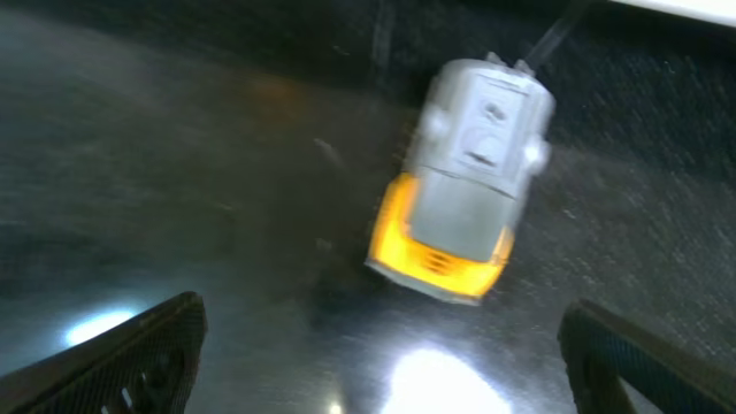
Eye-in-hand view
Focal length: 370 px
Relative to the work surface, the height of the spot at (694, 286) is 0 cm.
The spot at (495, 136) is 7 cm above the work surface.
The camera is 21 cm above the work surface.
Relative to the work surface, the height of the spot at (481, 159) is 7 cm.
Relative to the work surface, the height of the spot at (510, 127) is 7 cm.
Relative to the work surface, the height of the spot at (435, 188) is 6 cm.
